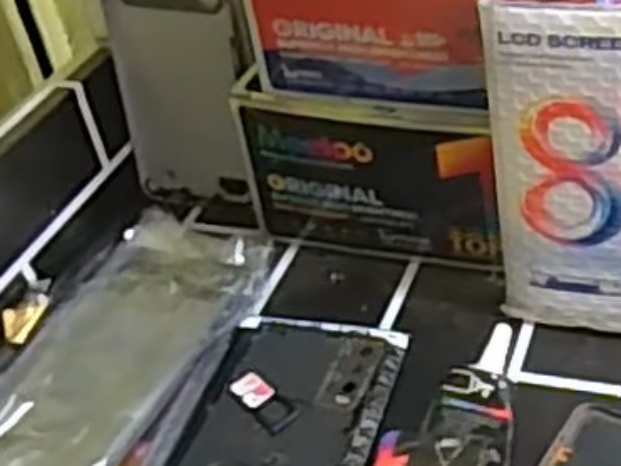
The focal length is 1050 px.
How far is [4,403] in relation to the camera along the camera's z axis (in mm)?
503

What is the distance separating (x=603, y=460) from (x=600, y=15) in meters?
0.188

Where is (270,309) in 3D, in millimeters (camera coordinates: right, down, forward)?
(-19, 39, 579)

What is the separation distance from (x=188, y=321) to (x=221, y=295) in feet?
0.064

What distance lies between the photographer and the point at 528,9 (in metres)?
0.431

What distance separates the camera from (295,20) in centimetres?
50.0

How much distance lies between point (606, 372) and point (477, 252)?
0.319ft

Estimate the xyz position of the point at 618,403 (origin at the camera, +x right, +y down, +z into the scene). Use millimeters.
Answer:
(138, 77, 466)

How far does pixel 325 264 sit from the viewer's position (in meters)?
0.580

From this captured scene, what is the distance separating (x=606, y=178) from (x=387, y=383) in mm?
139

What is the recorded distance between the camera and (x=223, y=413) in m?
0.503

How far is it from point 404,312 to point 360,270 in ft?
0.129

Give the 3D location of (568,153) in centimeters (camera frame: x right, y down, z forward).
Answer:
(11.4, -3.5, 45.5)

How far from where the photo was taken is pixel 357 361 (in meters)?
0.508

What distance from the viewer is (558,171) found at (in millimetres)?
462

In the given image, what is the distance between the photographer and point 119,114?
0.632 m

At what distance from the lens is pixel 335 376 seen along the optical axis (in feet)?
1.648
